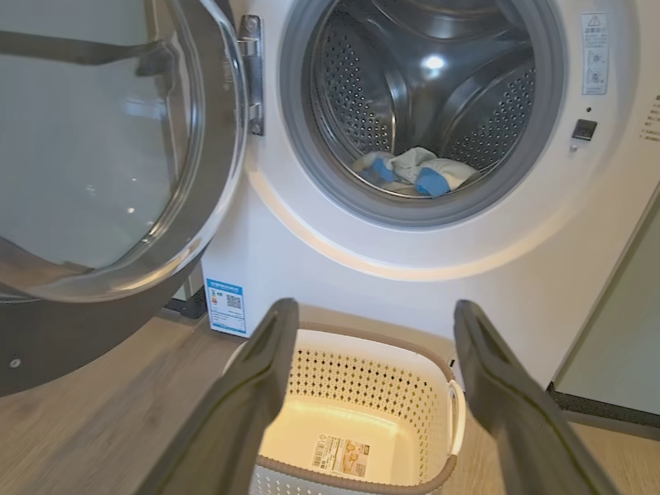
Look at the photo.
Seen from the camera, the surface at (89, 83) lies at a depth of 34.9 cm.
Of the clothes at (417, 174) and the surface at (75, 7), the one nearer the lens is the surface at (75, 7).
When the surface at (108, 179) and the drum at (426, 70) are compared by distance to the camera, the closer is the surface at (108, 179).
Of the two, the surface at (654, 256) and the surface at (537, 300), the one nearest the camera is the surface at (654, 256).
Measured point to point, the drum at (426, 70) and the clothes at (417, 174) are 20.2 cm apart.
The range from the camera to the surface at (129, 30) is 35.3 cm.
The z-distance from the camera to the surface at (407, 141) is 75.6 cm.
